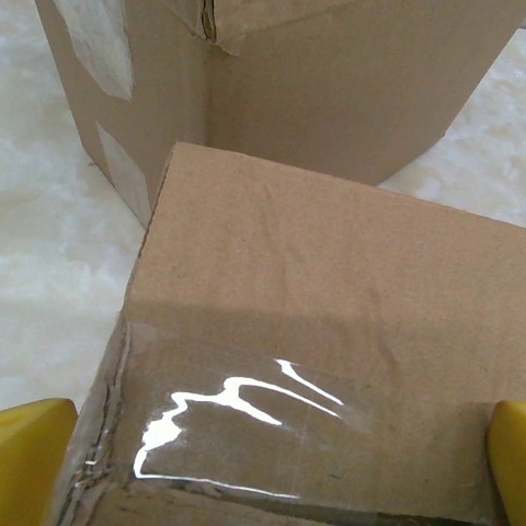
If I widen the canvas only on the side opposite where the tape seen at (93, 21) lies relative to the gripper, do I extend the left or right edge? right
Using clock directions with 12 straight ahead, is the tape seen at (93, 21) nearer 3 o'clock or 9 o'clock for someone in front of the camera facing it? 3 o'clock
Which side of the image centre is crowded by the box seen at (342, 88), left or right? right
